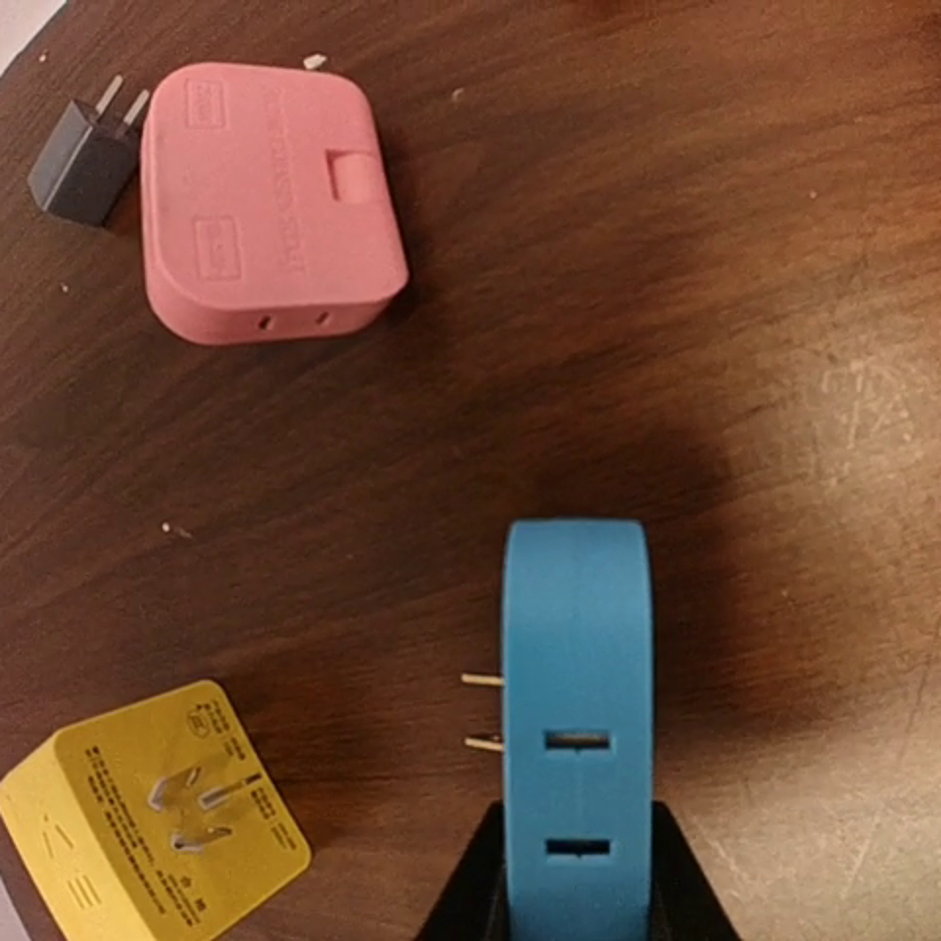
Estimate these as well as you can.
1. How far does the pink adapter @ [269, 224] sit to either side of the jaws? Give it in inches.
2.4 inches left.
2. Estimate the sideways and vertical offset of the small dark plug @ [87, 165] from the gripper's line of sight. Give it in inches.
6.3 inches left and 4.7 inches up.
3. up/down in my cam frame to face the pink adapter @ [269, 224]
Up.
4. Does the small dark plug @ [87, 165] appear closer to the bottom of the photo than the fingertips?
No.
